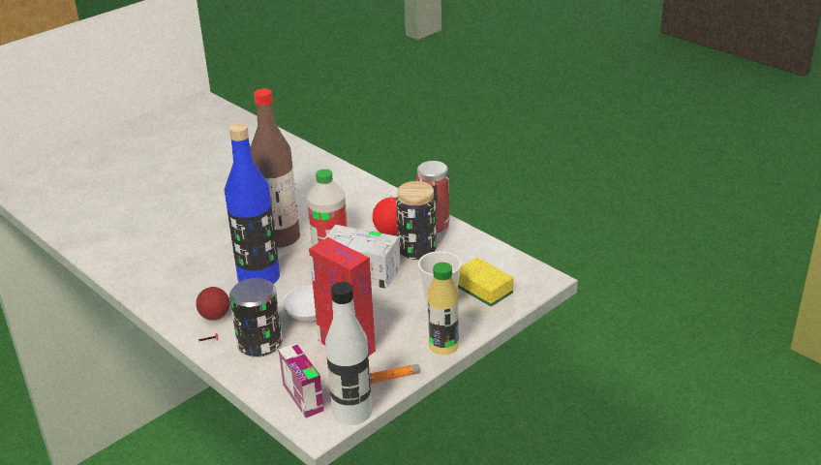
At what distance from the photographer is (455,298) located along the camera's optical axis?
1593mm

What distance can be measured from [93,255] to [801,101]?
3.315 metres

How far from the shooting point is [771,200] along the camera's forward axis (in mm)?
3650

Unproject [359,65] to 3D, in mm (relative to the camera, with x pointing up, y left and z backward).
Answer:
(773, 235, -4732)

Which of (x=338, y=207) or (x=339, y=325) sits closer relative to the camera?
(x=339, y=325)

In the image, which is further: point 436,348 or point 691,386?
point 691,386

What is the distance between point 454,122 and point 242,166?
2.593m

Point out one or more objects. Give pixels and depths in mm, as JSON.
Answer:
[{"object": "box", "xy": [301, 380], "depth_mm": 1493}]

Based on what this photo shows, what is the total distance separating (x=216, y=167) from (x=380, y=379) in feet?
2.585

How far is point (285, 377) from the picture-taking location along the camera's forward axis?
1568mm

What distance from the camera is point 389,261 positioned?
1785mm

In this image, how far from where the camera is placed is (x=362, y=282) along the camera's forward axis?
1562mm

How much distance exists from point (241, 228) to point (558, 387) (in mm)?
1397

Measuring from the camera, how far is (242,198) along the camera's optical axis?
5.598 feet

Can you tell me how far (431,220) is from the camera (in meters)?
1.831

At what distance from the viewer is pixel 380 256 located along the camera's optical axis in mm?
1762

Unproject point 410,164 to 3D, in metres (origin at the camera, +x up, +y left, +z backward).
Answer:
(0.263, 0.002, -3.945)

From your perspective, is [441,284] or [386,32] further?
[386,32]
